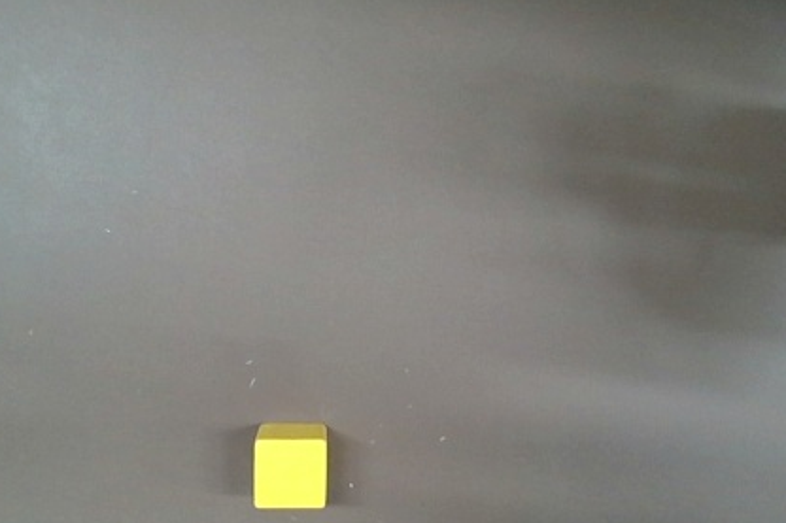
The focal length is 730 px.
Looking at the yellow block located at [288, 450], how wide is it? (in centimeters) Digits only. 5.0
